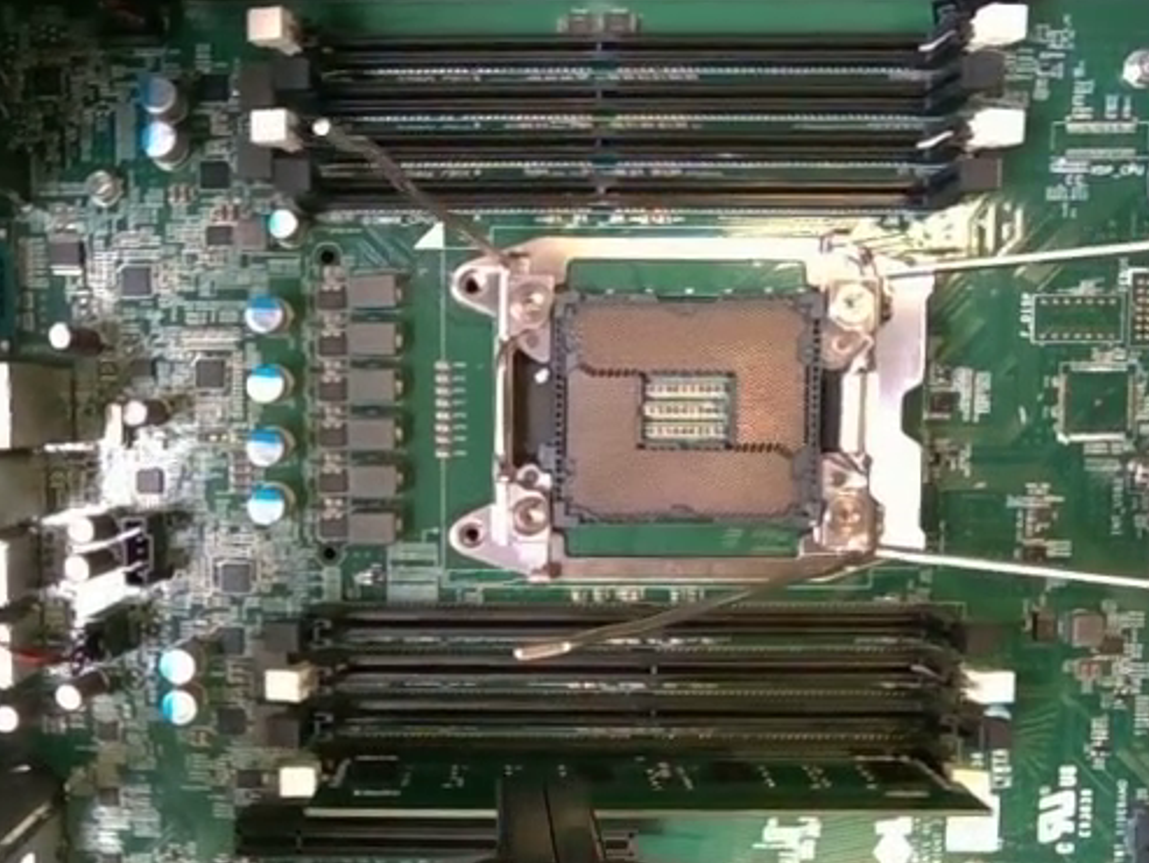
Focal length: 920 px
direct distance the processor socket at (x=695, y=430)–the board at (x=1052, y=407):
80 millimeters.
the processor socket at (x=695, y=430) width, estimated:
85 millimeters.
